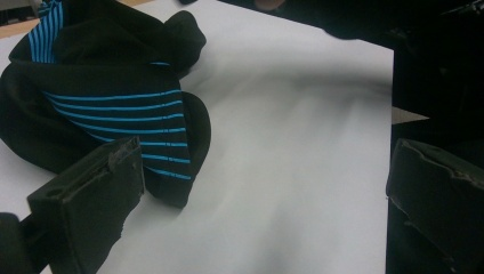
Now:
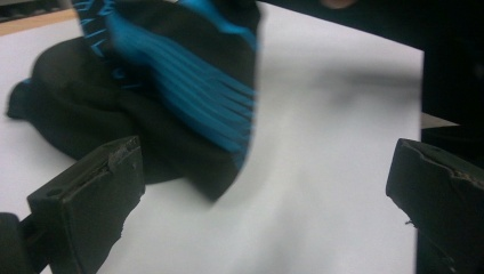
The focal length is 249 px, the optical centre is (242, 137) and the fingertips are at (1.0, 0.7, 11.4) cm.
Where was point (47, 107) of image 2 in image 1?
[15, 118]
